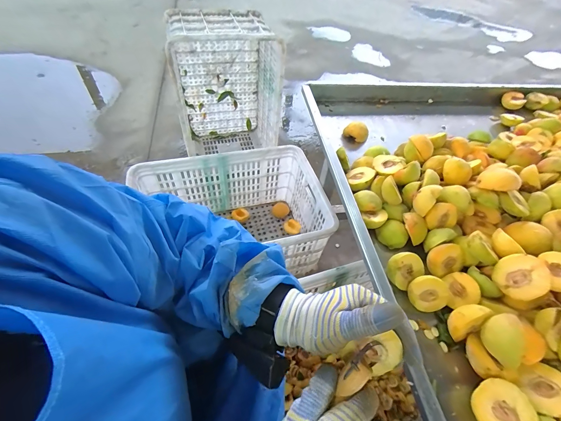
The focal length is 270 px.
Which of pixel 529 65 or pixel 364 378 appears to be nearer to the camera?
pixel 364 378

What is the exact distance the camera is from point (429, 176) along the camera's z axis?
1.778ft

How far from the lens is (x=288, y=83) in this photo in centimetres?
161.3

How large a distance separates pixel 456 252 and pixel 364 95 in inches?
22.36

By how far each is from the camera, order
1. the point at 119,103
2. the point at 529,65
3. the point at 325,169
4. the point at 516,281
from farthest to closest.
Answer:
1. the point at 529,65
2. the point at 119,103
3. the point at 325,169
4. the point at 516,281

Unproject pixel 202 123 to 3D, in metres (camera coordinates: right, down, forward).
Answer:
(-0.355, -0.396, 1.207)

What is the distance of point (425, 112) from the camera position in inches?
32.27

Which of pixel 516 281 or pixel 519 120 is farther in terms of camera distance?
pixel 519 120

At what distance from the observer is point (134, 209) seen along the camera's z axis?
294 mm

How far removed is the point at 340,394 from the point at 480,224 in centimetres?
46.1

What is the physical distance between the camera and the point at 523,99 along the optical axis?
85.4cm

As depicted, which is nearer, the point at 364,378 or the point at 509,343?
the point at 364,378

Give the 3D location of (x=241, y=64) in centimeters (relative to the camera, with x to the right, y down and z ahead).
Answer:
(-15.6, -59.2, 107.6)

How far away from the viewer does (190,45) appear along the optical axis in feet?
3.197

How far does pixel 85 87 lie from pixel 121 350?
1.931 meters

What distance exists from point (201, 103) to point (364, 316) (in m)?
1.146

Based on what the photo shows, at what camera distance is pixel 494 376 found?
0.360 meters

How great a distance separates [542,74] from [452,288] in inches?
92.60

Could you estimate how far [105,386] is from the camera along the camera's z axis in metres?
0.186

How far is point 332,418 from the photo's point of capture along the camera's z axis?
9.31 inches

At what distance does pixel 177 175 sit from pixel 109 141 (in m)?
0.706

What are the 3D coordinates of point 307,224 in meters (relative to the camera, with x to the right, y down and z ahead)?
(0.088, 0.047, 0.879)

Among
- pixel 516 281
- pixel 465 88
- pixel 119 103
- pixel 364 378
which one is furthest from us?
pixel 119 103
